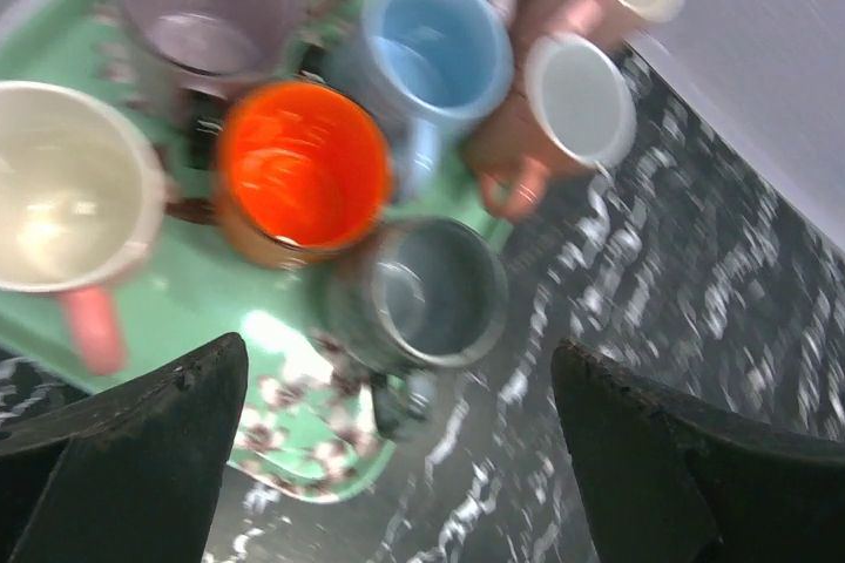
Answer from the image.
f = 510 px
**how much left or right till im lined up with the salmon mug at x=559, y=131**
Right: 10.1 cm.

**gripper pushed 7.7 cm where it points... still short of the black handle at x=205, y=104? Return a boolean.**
True

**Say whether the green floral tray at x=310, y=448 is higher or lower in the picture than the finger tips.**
Lower.

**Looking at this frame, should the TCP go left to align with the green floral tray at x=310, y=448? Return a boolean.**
True

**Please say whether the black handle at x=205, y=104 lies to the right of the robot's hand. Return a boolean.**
False

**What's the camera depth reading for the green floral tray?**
31.8 cm.

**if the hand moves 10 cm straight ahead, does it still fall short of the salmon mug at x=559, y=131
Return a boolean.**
True

